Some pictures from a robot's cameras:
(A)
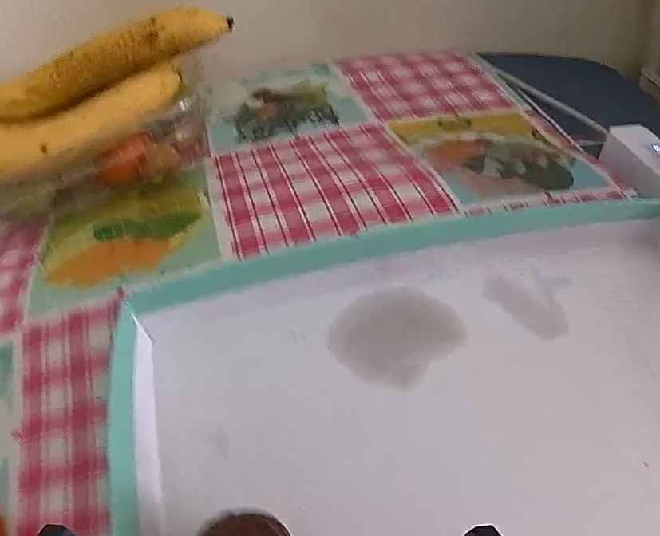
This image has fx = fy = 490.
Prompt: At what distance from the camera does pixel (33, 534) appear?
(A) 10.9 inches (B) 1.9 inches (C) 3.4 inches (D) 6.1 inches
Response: (D)

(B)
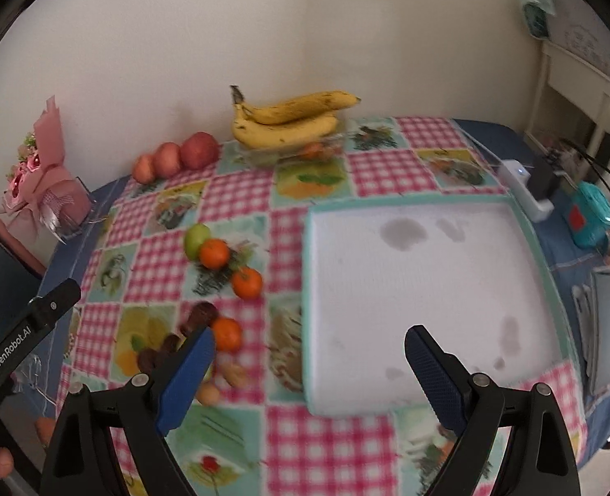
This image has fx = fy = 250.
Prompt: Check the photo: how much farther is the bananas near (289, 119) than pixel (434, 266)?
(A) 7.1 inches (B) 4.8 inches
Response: (B)

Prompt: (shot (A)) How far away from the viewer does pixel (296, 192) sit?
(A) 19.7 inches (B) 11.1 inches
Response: (B)

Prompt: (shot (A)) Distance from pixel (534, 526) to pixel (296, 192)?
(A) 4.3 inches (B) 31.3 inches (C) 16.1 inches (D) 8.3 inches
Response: (D)

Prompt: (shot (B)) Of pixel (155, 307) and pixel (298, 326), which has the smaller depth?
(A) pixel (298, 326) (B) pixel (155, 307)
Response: (A)

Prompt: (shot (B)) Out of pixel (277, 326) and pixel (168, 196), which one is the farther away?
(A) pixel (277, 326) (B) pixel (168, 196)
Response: (B)

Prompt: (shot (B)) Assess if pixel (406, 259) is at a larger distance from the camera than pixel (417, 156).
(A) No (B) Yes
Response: (A)

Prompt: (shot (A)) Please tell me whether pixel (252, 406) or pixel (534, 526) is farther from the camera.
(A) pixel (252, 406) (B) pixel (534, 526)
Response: (A)

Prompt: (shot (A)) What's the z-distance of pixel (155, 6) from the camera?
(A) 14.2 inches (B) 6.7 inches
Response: (A)

